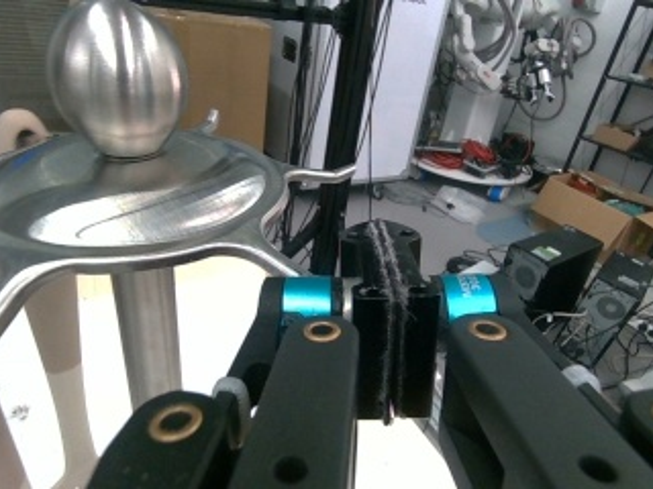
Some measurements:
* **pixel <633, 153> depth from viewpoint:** 8 feet
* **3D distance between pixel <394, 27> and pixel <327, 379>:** 7 feet
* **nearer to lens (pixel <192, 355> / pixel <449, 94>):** pixel <192, 355>
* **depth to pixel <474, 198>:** 9 feet
